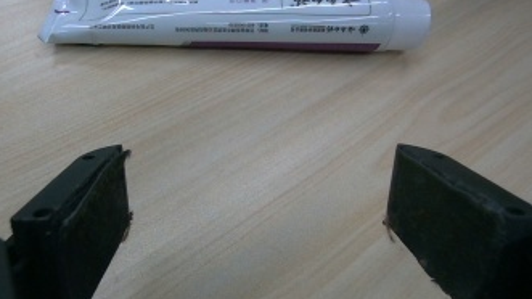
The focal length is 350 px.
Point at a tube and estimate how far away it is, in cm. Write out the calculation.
Position in the image: (229, 20)
Endpoints: (49, 14), (430, 23)
Apparent span = sqrt((430 - 49)^2 + (23 - 14)^2) = 381 px
True span: about 20.0 cm
Depth = focal length * true span / apparent span = 350 * 20.0 / 381 = 18.4 cm
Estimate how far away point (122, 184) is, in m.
0.095
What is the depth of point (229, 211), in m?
0.136
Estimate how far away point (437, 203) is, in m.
0.076
